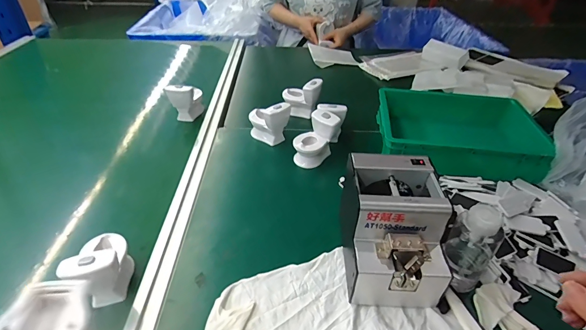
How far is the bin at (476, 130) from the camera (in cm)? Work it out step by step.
Endpoints: (379, 128), (553, 144)
Physical size ≈ 42.2 cm
Apparent size = √((553 - 379)² + (144 - 128)²) = 175 px
Focal length ≈ 340 px
Depth = focal length × physical size / apparent size = 340 × 42.2 / 175 = 82.0 cm
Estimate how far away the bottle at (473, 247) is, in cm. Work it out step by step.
Endpoints: (496, 208), (451, 286)
Physical size ≈ 13.4 cm
Apparent size = √((496 - 451)² + (286 - 208)²) = 90 px
Depth = focal length × physical size / apparent size = 340 × 13.4 / 90 = 50.6 cm
